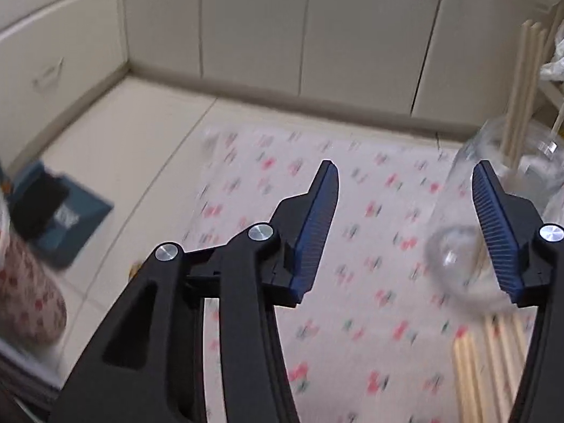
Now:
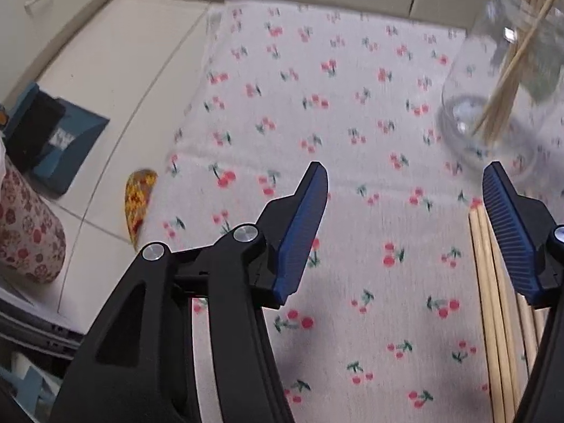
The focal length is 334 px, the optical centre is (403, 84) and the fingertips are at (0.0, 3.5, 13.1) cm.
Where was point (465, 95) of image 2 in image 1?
[454, 225]
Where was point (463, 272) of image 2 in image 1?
[444, 397]
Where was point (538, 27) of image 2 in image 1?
[514, 173]
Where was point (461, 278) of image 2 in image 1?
[442, 402]
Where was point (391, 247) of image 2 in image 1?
[375, 377]
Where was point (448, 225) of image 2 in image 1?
[431, 356]
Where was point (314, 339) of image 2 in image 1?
out of view
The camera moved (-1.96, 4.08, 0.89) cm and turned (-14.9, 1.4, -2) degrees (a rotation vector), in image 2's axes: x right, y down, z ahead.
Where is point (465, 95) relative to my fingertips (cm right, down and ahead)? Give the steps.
Same point in image 1: (454, 225)
Lens distortion: too large to triangulate
Depth by eye ~ 23.8 cm
Right of the camera = (x - centre x) * depth / focal length = (465 - 403) * 23.8 / 334 = 4.4 cm
Down from the camera = (y - centre y) * depth / focal length = (95 - 84) * 23.8 / 334 = 0.8 cm
Offset = (right, down, depth) - fingertips = (4.4, 0.8, 23.8) - (0.0, 3.5, 13.1) = (4.4, -2.7, 10.7) cm
Is that point where the fingertips would close? no
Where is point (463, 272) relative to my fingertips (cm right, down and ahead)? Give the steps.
Same point in image 1: (444, 397)
Lens distortion: large, but it has little effect on this depth
With the camera's turn undone = (444, 397) rotated by (14.9, -1.4, 2) degrees = (422, 264)
Disparity in x = 422 - 463 = -41 px
Pixels from centre = 422 - 403 = 19 px
Depth = (focal length * move right - pixels from centre * move ahead) / disparity = (334 * (-1.96) - 19 * 0.89) / (-41) = (-654.64 - 16.91) / (-41) = -671.55 / (-41) = 16.4 cm
Right of the camera ~ 3.4 cm
Down from the camera ~ 10.6 cm
Offset = (right, down, depth) - fingertips = (3.4, 10.6, 16.4) - (0.0, 3.5, 13.1) = (3.4, 7.1, 3.3) cm
Is that point where the fingertips would close? no
